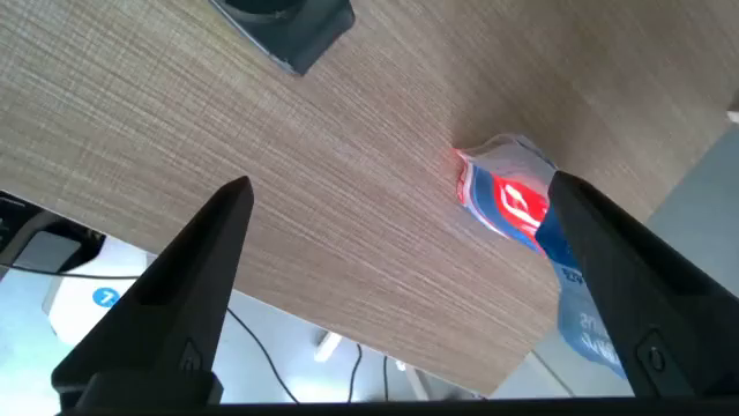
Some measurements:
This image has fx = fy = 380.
Input: Say the depth of the spot at column 187, row 171.
Output: Approx. 0.235 meters.
Input: the depth at the spot at column 40, row 149?
Output: Approx. 0.211 meters.
Input: is the spot at column 297, row 179 closer than 0.12 meters to the camera
Answer yes or no.
Output: No.
Input: Check if the spot at column 443, row 60 is closer to camera than the spot at column 661, row 194. Answer yes or no.
Output: Yes.
Input: Along the viewing direction, how far away is the spot at column 477, row 139?
Output: Approx. 0.280 meters.
Input: What is the depth value of the spot at column 471, row 102?
Output: Approx. 0.267 meters.
